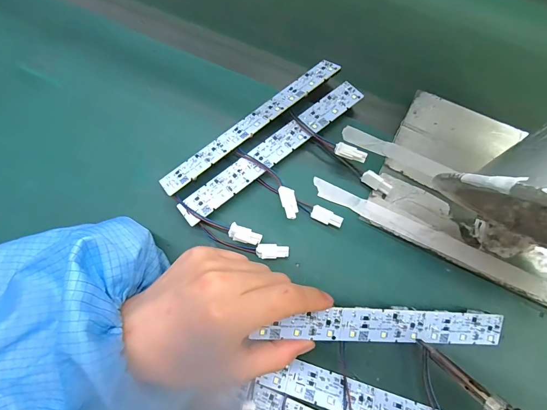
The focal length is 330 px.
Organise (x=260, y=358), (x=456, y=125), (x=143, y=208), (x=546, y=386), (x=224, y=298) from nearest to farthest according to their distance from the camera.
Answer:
(x=224, y=298) → (x=260, y=358) → (x=546, y=386) → (x=456, y=125) → (x=143, y=208)

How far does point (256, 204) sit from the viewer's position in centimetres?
28.0

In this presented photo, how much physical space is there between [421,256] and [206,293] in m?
0.182

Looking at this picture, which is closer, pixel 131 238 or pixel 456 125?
pixel 131 238

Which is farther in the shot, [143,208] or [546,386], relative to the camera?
[143,208]

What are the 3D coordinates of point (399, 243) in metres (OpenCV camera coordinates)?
(0.105, 0.032, 0.274)

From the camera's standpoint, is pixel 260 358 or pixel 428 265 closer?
pixel 260 358

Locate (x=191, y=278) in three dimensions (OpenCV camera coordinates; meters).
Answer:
(-0.051, 0.045, 0.201)

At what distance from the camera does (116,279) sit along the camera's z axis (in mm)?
207

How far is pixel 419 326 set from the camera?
0.241m

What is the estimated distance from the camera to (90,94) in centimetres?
63.0

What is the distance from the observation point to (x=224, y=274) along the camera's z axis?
0.652 ft

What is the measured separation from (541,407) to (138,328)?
0.980 feet

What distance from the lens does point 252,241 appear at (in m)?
0.260

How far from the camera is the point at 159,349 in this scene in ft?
0.637

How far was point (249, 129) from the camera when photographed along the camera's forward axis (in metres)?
0.286

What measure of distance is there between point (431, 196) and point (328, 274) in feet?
0.369

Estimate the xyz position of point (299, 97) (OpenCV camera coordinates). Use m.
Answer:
(0.024, -0.097, 0.294)

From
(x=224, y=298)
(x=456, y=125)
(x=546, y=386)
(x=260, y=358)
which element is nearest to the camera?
(x=224, y=298)

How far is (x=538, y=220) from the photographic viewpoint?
24.4 centimetres

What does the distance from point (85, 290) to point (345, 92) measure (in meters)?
0.259

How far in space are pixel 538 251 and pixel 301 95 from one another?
0.784 ft

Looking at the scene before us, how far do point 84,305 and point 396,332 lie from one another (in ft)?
0.669
